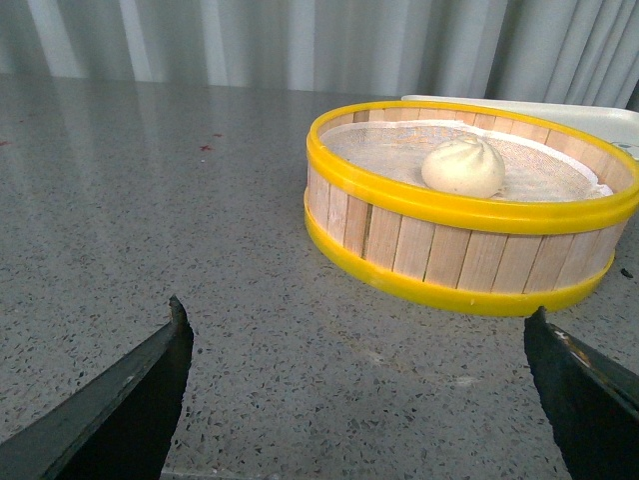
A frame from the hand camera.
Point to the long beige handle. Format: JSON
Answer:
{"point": null}
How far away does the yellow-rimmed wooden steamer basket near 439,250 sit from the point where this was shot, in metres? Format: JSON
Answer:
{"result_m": 0.208}
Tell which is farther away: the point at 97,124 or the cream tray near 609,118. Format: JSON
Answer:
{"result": "cream tray near 609,118"}
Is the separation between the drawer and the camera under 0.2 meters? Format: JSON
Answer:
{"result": null}
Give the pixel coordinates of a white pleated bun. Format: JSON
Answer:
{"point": [463, 167]}
